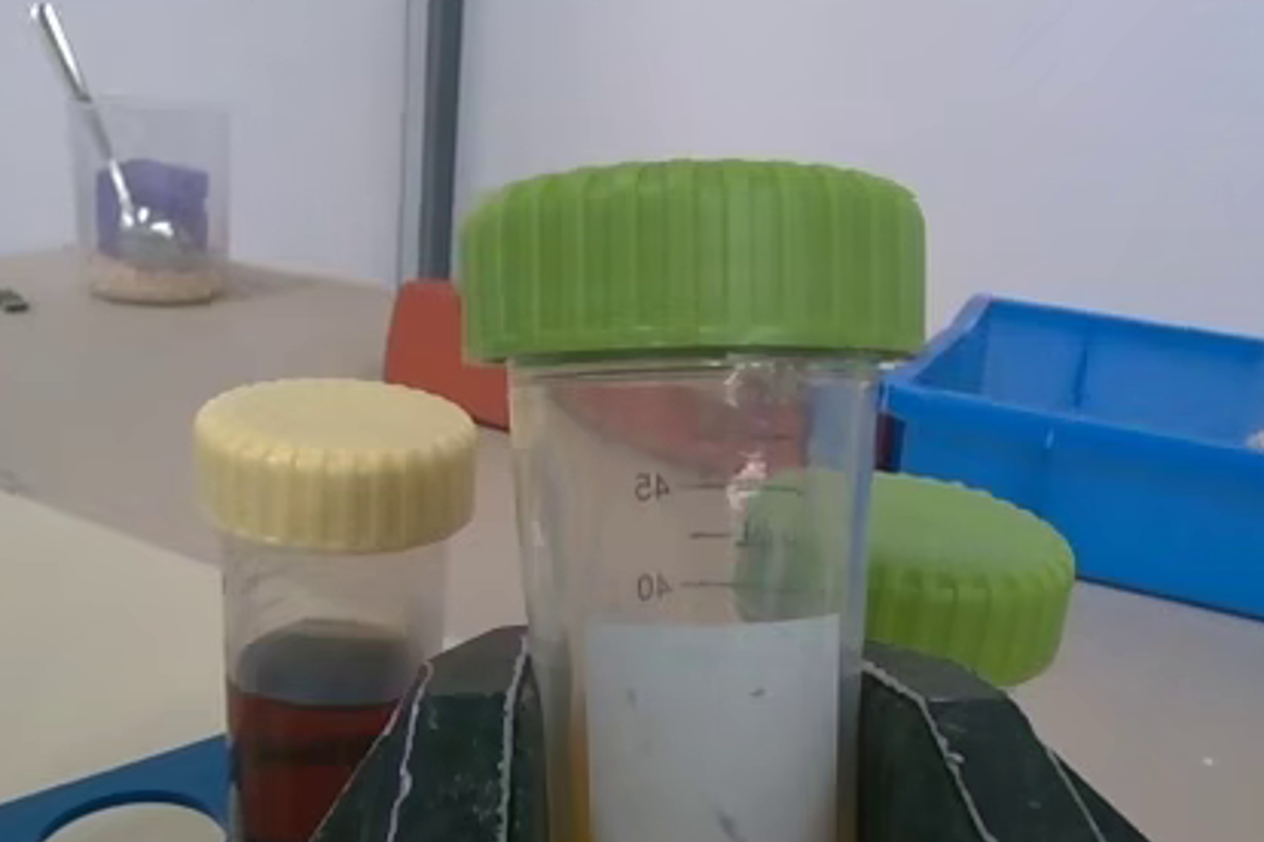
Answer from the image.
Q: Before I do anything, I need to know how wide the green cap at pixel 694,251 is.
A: Approx. 1.1 cm.
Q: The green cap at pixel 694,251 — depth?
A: Approx. 7.3 cm.
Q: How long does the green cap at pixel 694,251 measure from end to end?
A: Approx. 3.1 cm.
